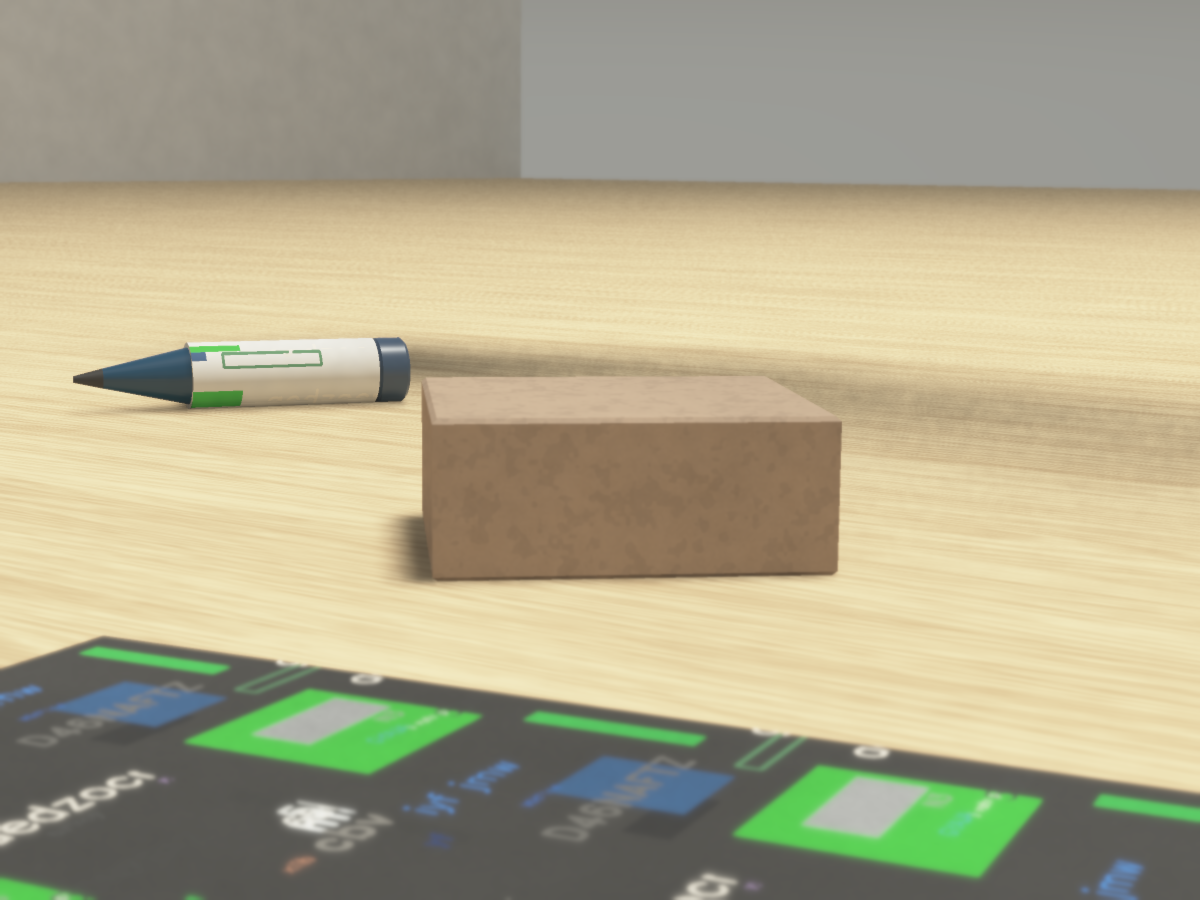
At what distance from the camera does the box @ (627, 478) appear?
Seen from the camera, the box @ (627, 478) lies at a depth of 320 millimeters.
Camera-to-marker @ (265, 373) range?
From the lens, the marker @ (265, 373) is about 528 millimeters away.
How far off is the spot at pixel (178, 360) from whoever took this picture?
The camera depth at the spot at pixel (178, 360) is 522 millimeters.
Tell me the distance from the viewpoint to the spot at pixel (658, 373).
The spot at pixel (658, 373) lies at roughly 627 millimeters from the camera.
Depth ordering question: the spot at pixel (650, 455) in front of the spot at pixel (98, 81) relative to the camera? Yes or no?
yes
